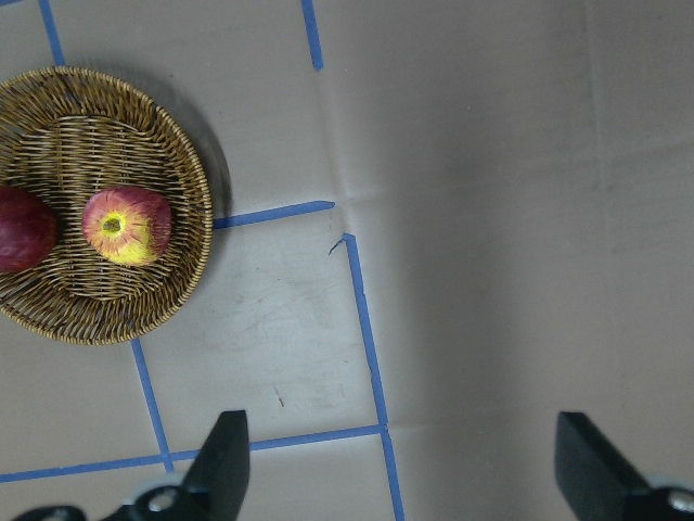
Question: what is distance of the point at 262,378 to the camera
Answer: 51.8 cm

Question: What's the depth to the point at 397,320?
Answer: 49.9 cm

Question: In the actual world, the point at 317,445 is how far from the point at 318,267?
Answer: 19.0 cm

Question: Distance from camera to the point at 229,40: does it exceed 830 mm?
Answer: no

